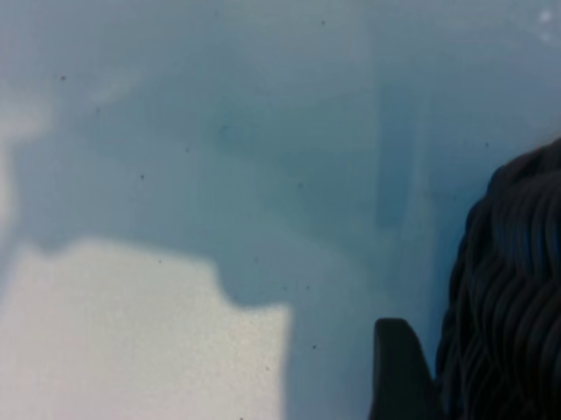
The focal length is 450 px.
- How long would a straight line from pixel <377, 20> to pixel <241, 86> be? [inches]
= 1.8
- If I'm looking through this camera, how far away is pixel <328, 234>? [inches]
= 6.2
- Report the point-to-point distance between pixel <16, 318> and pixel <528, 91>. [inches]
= 7.4
